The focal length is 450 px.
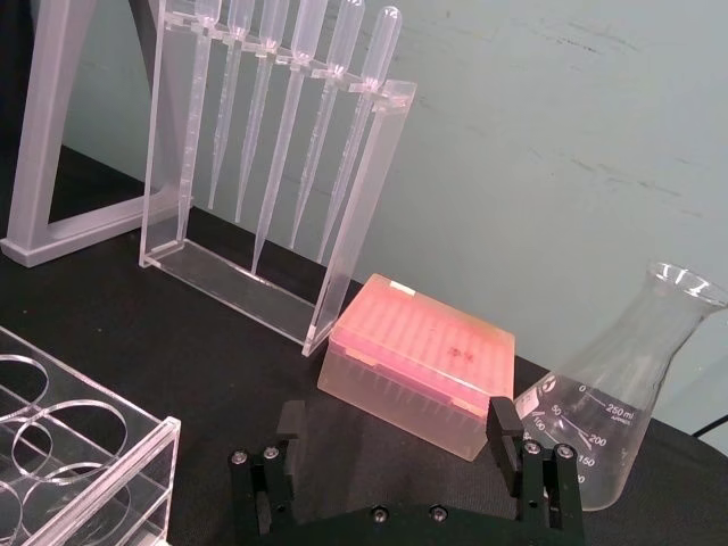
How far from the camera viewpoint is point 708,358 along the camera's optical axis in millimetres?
653

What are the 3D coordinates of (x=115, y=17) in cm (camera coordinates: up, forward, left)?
(41.8, 72.3, 40.4)

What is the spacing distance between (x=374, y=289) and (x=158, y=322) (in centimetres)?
15.4

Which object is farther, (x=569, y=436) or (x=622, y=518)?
(x=622, y=518)

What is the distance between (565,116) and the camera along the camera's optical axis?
59.3 cm

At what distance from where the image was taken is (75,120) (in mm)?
839

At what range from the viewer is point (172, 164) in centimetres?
32.5

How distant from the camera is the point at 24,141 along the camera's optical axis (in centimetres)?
28.7

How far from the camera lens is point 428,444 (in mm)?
296

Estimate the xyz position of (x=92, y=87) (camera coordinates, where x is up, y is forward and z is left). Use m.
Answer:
(0.334, 0.794, 0.484)

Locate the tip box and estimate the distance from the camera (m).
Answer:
(415,364), 0.278 m

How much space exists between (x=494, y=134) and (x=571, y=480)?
0.574 metres

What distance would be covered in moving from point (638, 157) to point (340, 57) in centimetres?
49.6

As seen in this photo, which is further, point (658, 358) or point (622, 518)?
point (622, 518)

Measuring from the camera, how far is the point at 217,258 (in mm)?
387

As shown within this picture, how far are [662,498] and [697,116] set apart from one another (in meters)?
0.467

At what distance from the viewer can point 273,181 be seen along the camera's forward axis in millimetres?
310

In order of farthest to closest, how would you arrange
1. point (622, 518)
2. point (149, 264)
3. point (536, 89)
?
point (536, 89)
point (149, 264)
point (622, 518)
